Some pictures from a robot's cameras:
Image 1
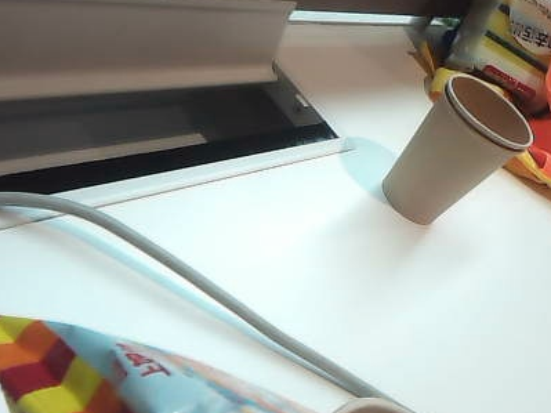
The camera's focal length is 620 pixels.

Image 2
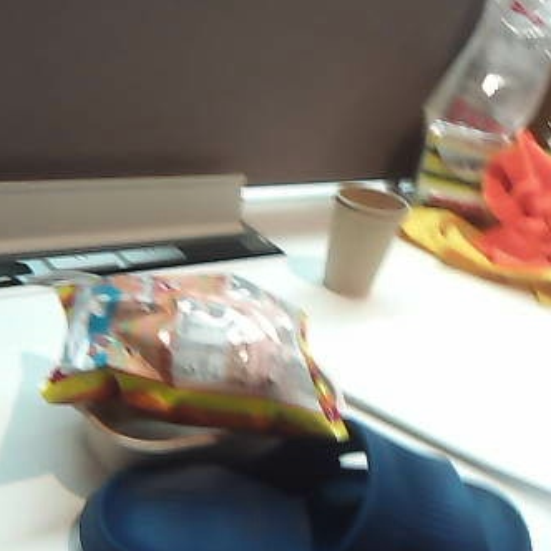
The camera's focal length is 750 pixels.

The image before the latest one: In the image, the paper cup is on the right.
